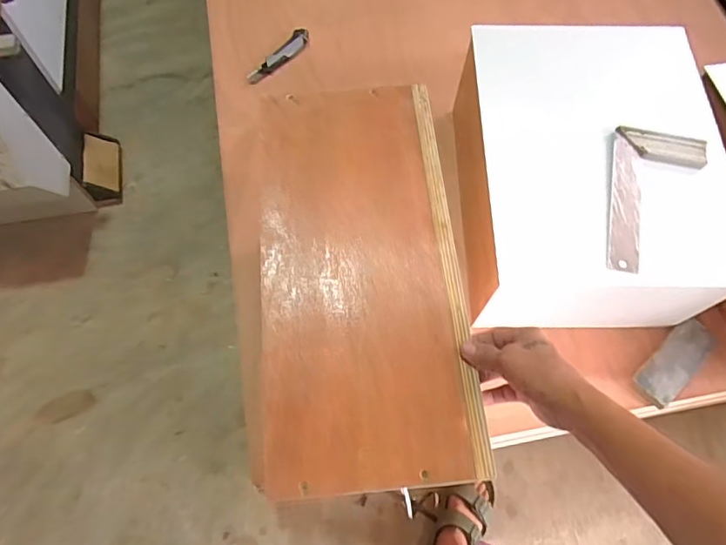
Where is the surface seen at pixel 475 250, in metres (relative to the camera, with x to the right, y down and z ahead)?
(0.196, -0.039, 0.898)

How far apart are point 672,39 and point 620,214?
37.8 centimetres

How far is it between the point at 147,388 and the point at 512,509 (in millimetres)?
955

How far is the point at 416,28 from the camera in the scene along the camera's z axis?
3.908 ft

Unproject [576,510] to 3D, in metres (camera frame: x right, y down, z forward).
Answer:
(0.495, 0.551, 1.199)

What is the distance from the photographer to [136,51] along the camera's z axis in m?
1.691

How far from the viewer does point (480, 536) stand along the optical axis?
3.674 feet

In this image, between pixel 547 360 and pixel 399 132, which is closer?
pixel 547 360

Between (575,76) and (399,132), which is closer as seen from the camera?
(399,132)

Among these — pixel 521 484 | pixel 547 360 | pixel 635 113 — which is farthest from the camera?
pixel 521 484

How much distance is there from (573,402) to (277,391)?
276 mm

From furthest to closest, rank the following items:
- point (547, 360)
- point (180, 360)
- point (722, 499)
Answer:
point (180, 360) > point (547, 360) > point (722, 499)

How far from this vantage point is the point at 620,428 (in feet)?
1.366

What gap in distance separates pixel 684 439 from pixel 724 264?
73.1cm

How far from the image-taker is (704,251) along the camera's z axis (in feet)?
2.438

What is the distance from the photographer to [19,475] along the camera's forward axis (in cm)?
125.5

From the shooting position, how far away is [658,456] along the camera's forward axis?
388mm

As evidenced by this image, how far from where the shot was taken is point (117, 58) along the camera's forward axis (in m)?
1.666

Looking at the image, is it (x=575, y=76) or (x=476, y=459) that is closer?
(x=476, y=459)

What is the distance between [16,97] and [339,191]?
904 millimetres

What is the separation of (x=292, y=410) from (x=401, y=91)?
1.377ft

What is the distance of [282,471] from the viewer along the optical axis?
493mm

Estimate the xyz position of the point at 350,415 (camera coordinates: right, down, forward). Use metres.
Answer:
(-0.013, 0.143, 0.515)
